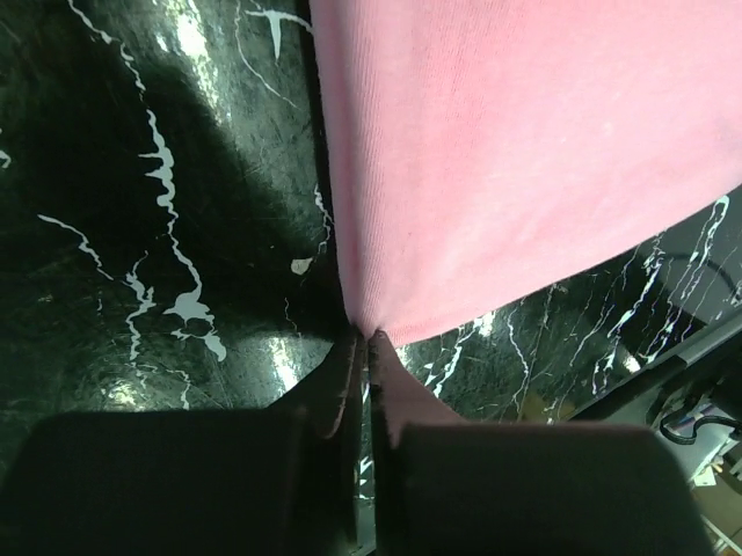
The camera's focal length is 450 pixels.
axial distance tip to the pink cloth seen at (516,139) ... 1.6 inches
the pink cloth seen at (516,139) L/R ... Right
